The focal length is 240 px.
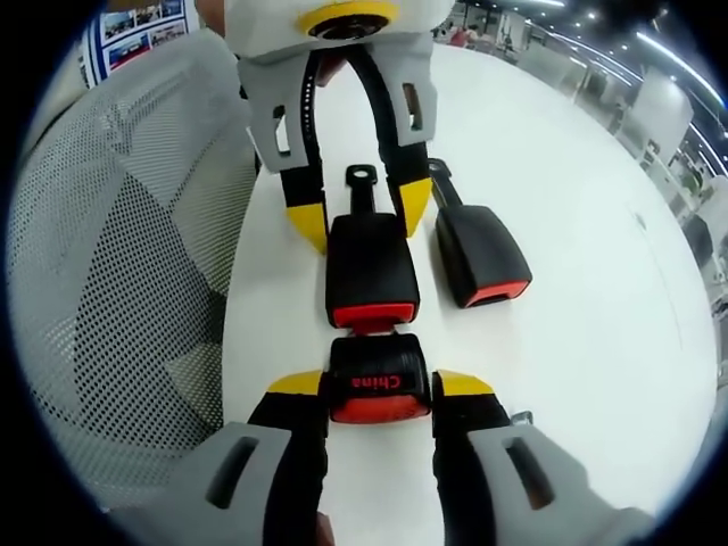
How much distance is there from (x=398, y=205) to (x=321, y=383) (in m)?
0.106

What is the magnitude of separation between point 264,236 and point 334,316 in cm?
10.4

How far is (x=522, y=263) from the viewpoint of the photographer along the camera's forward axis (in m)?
0.138

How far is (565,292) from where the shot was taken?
0.168 metres

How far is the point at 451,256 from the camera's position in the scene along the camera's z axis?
15.2 cm

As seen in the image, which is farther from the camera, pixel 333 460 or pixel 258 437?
pixel 333 460

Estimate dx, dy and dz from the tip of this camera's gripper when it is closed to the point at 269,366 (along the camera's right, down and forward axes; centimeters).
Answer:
(-6.7, -0.4, 0.8)

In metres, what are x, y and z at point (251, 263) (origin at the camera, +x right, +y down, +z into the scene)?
(-0.091, -0.008, 0.170)

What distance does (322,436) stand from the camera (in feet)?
0.241

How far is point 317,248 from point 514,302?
0.491ft

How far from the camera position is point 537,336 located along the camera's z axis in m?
0.148

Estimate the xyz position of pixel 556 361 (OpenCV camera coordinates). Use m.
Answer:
(0.145, 0.068, 0.138)

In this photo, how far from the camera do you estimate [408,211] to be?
14.1 centimetres

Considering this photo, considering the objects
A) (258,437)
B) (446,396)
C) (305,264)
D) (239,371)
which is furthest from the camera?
(305,264)

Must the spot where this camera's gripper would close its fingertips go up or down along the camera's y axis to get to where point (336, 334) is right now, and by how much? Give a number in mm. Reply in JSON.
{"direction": "up", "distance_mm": 24}

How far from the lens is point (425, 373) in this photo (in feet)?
0.374

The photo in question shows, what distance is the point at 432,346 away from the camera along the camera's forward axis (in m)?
0.144

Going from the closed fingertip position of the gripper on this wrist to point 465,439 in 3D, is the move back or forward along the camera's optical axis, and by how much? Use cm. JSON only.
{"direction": "back", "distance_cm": 7.1}

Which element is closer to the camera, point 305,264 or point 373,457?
point 373,457

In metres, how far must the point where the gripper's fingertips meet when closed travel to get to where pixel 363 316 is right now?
0.040

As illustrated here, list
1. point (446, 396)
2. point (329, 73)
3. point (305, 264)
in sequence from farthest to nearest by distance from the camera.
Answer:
point (305, 264), point (329, 73), point (446, 396)

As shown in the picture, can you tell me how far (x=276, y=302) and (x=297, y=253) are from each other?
0.041 meters

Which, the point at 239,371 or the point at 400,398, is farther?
the point at 239,371

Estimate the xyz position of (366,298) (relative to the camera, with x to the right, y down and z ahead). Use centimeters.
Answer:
(-0.2, 1.2, 12.3)

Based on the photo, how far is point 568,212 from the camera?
206 millimetres

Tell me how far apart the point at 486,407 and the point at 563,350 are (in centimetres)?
13.5

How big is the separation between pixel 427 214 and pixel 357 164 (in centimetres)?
9.3
